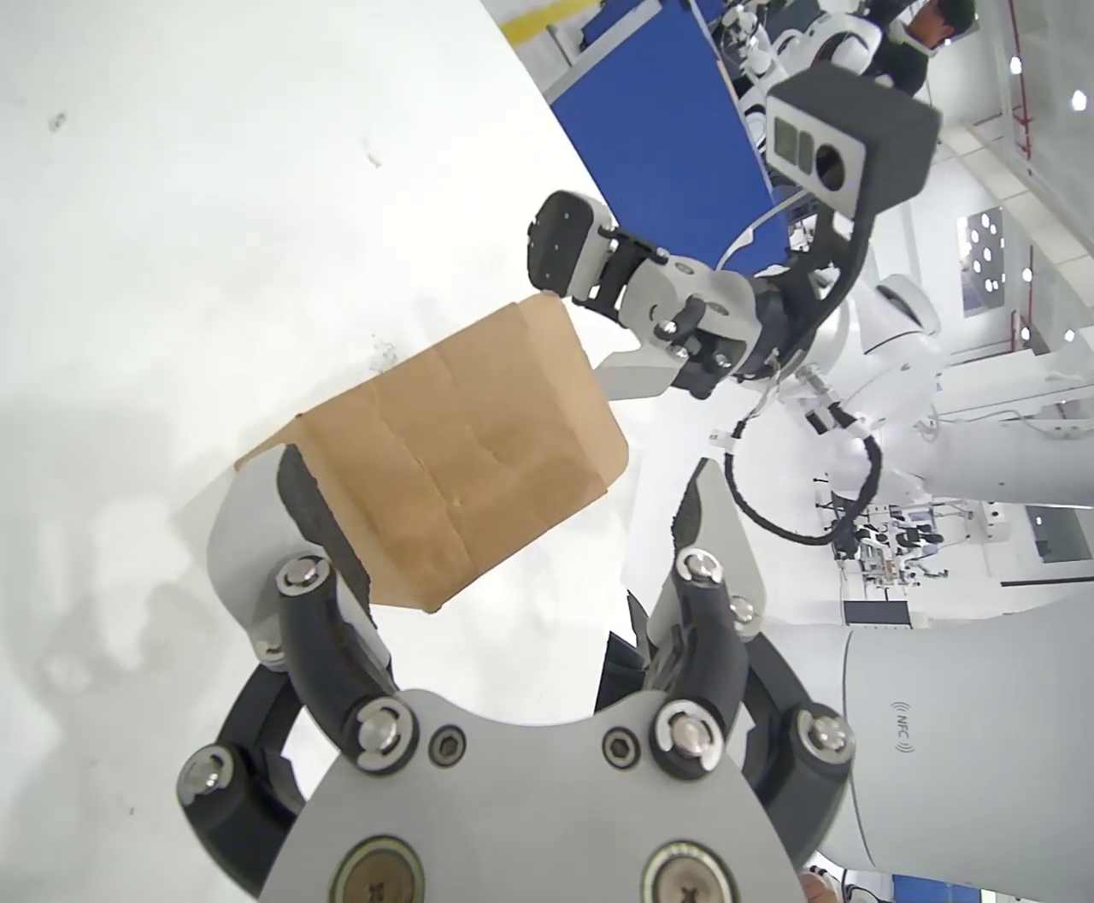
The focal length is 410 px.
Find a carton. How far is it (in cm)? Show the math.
Position in the image: (463, 463)
Endpoints: (389, 370), (493, 568)
Apparent size = √((493 - 389)² + (568 - 370)²) = 224 px
Physical size ≈ 7.5 cm
Depth = focal length × physical size / apparent size = 410 × 7.5 / 224 = 13.7 cm
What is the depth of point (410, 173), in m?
0.278
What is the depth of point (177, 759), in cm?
14.0
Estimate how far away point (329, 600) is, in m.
0.073
